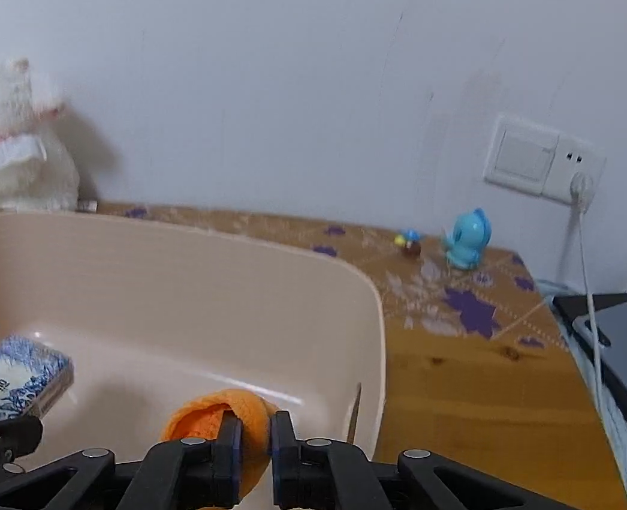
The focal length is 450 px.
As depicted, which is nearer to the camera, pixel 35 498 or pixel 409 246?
pixel 35 498

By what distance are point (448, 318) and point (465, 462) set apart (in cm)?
16.6

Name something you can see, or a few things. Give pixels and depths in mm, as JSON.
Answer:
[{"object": "tissue pack", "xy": [11, 381], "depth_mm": 167}, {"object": "small blue toy", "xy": [467, 237], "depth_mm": 489}, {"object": "wooden table", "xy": [470, 378], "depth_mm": 355}]

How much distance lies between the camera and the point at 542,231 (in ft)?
1.846

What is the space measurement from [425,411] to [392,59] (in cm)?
36.5

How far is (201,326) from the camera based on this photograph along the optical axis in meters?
0.300

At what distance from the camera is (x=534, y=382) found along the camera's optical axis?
361 millimetres

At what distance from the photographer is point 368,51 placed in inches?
18.07

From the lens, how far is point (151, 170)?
1.746 ft

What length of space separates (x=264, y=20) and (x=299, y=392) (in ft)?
1.250

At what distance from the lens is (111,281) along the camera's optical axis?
0.294m

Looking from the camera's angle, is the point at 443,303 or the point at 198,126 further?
the point at 198,126

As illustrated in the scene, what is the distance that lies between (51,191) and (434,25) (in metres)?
0.467

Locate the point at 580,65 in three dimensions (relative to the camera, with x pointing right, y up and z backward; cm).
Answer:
(33.1, 24.1, -44.5)

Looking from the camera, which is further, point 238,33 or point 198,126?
point 198,126

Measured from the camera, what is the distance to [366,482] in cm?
7.6

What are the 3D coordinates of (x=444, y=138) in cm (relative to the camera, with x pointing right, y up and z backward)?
(15.7, 14.0, -50.8)

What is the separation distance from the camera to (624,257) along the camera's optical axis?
576 mm
